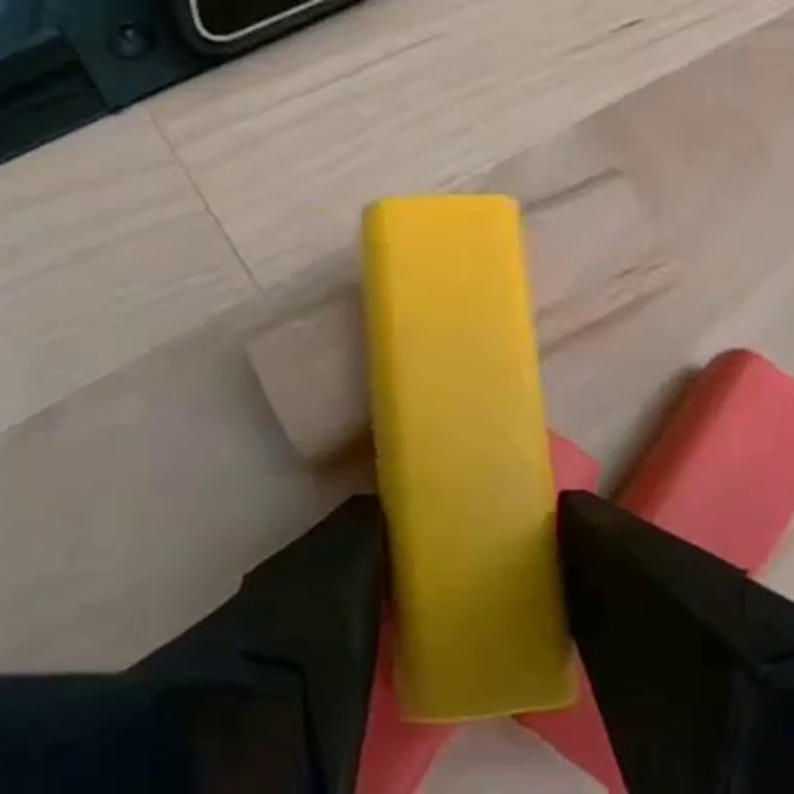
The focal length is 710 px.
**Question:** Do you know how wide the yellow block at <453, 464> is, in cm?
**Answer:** Best guess: 2.4 centimetres.

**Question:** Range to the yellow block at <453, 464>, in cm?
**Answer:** It's 9.7 centimetres away.

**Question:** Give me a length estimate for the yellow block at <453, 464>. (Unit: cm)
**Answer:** I make the yellow block at <453, 464> about 7.1 centimetres.

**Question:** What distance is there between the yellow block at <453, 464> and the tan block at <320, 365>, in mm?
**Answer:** That's roughly 28 millimetres.

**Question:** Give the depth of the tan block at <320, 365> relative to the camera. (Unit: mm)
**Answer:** It's about 110 millimetres away.

